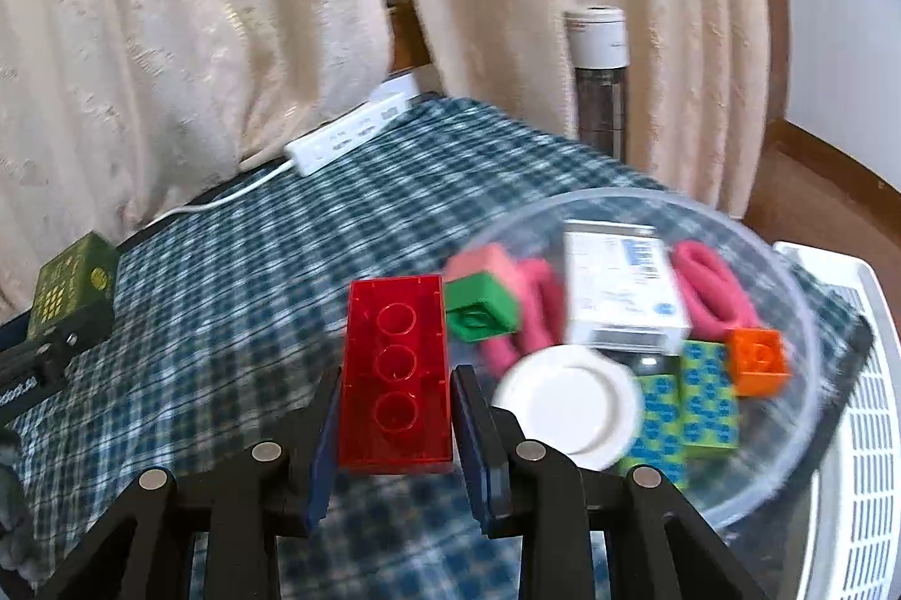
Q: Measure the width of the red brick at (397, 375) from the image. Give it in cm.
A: About 3.3 cm.
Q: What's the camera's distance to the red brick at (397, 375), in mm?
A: About 118 mm.
